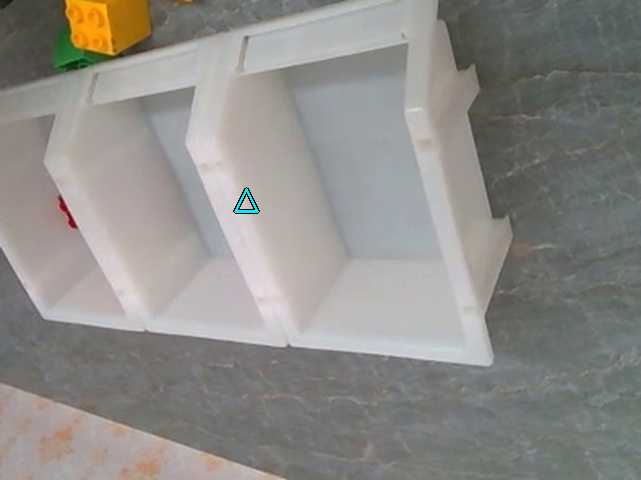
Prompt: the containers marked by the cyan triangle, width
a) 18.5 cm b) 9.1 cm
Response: a

